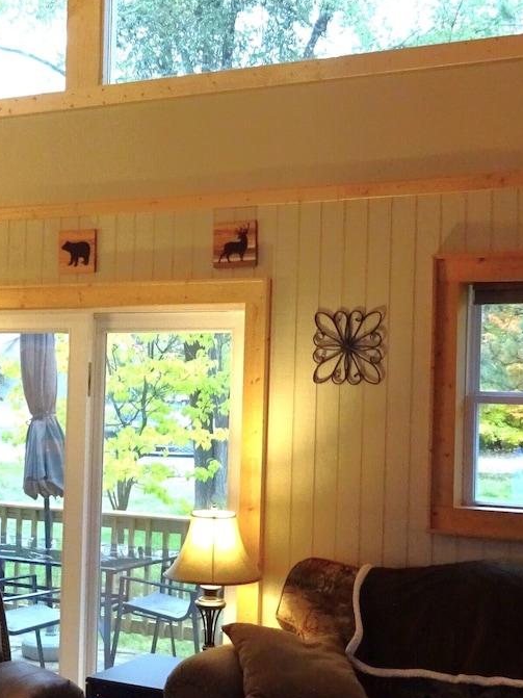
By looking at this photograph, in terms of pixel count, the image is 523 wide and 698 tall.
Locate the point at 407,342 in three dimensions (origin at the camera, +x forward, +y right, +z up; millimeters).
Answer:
(4663, 552, 22)

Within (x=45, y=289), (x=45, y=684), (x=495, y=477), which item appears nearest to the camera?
(x=45, y=684)

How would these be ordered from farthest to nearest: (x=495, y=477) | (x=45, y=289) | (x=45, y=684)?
(x=45, y=289) > (x=495, y=477) > (x=45, y=684)

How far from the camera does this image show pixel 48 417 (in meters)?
5.44

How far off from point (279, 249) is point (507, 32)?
1.19 metres

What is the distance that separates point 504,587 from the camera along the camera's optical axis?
4192mm

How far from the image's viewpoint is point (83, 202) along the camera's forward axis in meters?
5.36

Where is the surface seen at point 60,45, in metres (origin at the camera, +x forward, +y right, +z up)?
(5.55, -0.93, 1.41)

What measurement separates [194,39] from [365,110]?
2.96ft

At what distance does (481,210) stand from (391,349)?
2.02 feet

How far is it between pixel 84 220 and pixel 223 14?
1.07m

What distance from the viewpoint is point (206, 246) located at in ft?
16.6

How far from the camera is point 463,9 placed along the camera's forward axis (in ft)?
15.6

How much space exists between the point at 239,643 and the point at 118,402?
1.55 meters

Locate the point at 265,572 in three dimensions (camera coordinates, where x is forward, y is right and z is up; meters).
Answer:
(4.86, 0.01, -0.91)

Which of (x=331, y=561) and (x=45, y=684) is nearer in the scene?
(x=45, y=684)

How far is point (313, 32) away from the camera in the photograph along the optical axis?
4.99m

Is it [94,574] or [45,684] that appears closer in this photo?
[45,684]

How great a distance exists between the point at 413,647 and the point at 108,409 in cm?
180

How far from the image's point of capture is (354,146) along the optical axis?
4.84m

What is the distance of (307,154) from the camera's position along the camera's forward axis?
492 cm

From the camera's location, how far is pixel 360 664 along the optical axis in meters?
4.28
